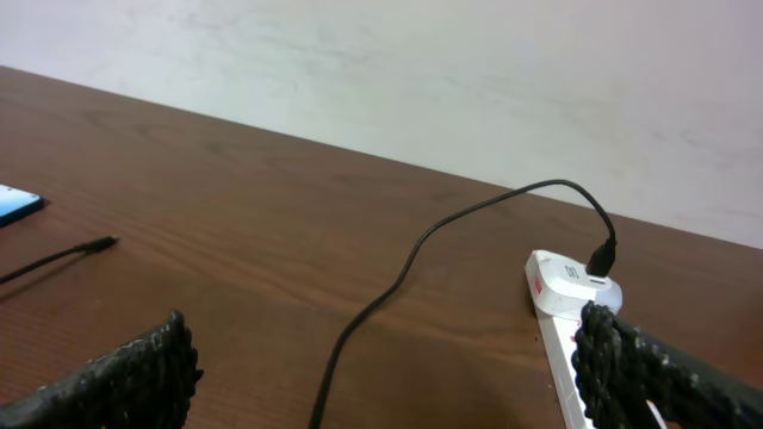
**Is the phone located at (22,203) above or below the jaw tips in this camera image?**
above

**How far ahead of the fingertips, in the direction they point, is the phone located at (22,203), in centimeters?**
25.9 cm

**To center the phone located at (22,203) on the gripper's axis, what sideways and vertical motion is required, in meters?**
0.338 m left, 0.071 m down

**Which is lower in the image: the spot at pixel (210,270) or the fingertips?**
the fingertips

